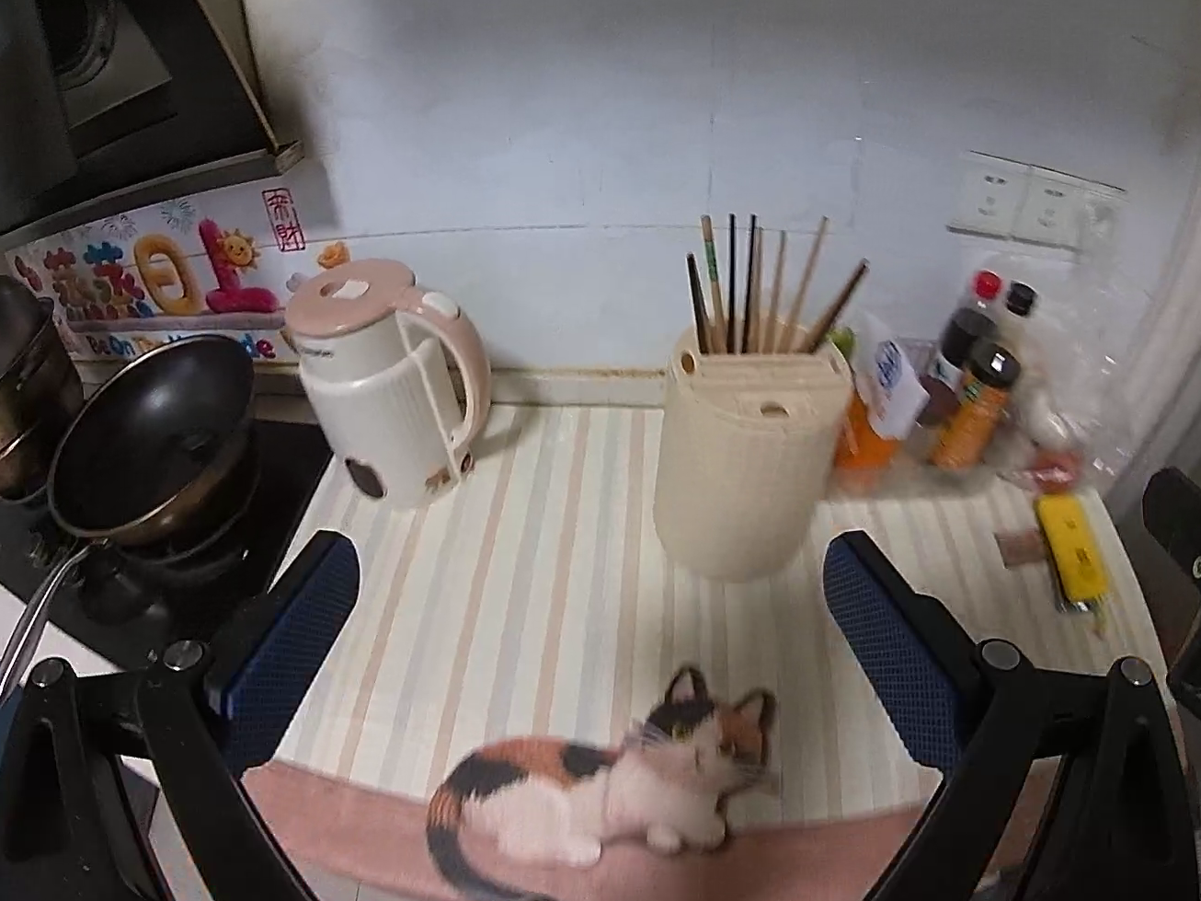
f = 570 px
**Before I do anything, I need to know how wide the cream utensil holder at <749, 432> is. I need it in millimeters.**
That'd be about 139 millimeters.

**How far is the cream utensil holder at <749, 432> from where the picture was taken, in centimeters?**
Close to 37.8 centimeters.

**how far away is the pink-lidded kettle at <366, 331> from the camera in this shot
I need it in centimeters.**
Looks like 45.1 centimeters.

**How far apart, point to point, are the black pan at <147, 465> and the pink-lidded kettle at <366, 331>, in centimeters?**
About 40.0 centimeters, straight-line.

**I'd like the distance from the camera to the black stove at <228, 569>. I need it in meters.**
Roughly 0.491 meters.

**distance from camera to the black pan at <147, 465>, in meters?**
Somewhere near 0.534 meters.

